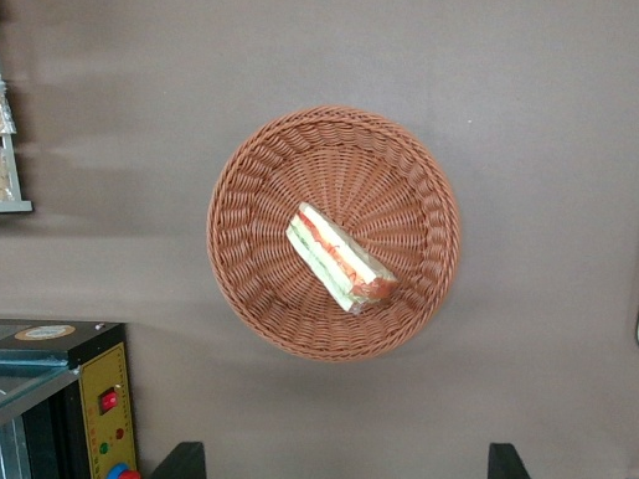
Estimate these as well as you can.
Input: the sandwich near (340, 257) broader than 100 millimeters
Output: no
